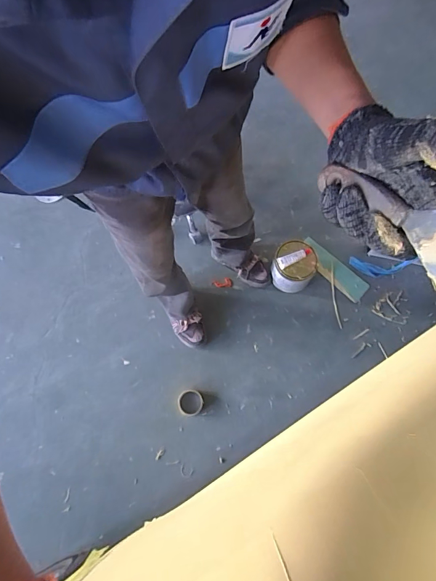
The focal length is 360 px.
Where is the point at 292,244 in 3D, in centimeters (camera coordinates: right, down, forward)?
(27.9, -17.1, 133.6)

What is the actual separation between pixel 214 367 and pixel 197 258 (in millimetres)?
431

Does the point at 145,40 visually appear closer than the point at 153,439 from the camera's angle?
Yes

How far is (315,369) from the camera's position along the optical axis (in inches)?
51.42

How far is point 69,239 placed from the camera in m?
1.486

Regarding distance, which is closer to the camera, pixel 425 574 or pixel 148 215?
pixel 425 574

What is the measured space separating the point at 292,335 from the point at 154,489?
2.297 feet

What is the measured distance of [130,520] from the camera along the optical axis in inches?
45.04

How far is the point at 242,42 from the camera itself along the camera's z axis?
30.0 cm

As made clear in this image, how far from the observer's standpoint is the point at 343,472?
0.364 metres

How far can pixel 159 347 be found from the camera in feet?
4.419

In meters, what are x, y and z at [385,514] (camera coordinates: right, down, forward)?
(0.141, 0.189, 0.305)

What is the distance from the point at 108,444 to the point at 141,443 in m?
0.119

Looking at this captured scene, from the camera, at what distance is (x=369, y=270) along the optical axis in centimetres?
143.2

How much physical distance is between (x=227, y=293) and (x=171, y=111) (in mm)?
1117

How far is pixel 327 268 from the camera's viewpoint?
1.423m

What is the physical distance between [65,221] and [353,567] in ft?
4.973

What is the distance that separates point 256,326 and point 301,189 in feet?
2.140

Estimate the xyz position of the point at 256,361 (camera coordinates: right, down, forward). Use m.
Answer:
(0.141, 0.260, 1.321)

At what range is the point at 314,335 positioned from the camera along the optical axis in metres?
1.354

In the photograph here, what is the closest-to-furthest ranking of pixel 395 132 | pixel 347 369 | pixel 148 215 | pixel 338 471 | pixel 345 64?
1. pixel 395 132
2. pixel 345 64
3. pixel 338 471
4. pixel 148 215
5. pixel 347 369

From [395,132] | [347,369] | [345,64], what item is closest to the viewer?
[395,132]

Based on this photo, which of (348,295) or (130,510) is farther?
(348,295)
